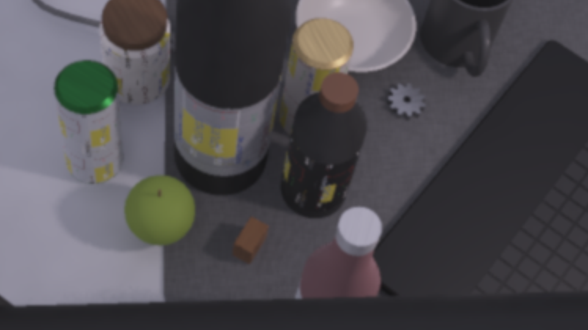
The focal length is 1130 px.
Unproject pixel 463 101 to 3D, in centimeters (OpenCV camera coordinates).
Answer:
(16.6, -6.3, 112.3)

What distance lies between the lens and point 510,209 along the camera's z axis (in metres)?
1.057

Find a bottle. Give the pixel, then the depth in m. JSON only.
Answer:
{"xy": [324, 148], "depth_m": 0.934}

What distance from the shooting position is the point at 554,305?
0.585 metres

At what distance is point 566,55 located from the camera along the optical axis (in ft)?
3.762

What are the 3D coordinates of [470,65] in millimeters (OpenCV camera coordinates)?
(172, -97, 1108)

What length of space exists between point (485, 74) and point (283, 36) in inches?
13.50

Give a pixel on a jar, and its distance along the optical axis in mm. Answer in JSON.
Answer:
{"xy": [137, 44], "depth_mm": 993}

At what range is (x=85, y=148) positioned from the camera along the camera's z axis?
0.978 metres

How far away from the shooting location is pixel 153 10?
3.308ft

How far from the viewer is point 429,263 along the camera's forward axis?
1023 mm

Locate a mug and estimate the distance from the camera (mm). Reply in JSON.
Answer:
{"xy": [463, 24], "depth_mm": 1079}

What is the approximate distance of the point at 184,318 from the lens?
63.0cm

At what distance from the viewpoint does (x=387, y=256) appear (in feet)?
3.351

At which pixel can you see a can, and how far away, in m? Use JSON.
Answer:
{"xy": [313, 62], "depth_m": 0.967}
